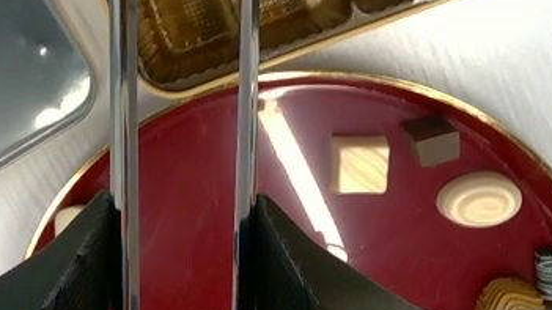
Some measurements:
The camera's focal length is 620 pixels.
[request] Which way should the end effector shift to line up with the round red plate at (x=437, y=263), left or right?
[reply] Right
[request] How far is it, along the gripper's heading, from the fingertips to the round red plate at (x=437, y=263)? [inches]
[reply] ~2.7 in
